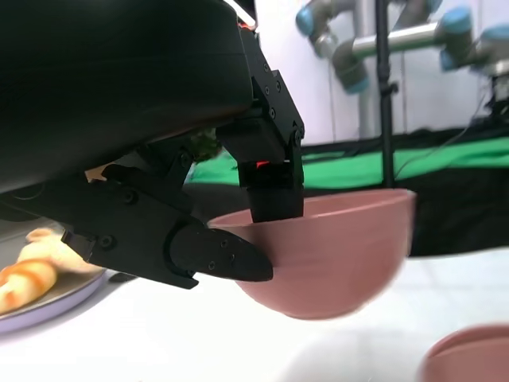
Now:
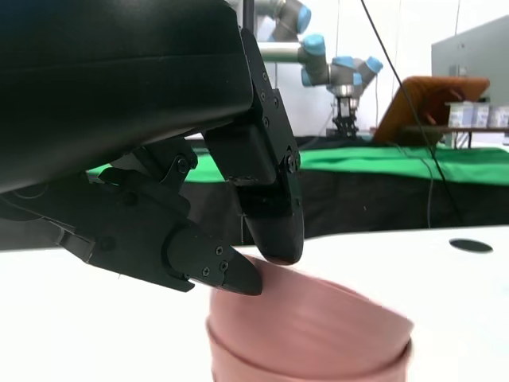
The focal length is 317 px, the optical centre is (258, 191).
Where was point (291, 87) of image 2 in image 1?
[424, 76]
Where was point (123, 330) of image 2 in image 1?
[282, 344]
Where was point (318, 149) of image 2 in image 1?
[469, 141]
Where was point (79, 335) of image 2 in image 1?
[242, 344]
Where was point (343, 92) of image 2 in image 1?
[499, 70]
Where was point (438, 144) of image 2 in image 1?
out of view
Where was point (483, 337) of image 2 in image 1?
out of view
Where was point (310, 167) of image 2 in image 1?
[464, 165]
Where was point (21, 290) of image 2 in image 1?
[189, 293]
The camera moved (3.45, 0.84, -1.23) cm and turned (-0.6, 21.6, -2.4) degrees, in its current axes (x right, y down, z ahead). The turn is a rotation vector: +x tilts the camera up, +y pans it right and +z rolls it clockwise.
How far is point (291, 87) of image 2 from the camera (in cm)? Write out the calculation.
In image 1: (424, 76)
Lens distortion: small
Corrected for the turn = (424, 76) rotated by (0.6, -21.6, 2.4) degrees = (296, 89)
Disparity in x = 296 - 291 = 5 px, too small to triangulate
Estimated depth ~ 194.6 cm
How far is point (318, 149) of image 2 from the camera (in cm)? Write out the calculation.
In image 1: (469, 141)
Lens distortion: small
Corrected for the turn = (469, 141) rotated by (0.6, -21.6, 2.4) degrees = (327, 151)
Disparity in x = 327 - 318 = 9 px, too small to triangulate
Estimated depth ~ 100.4 cm
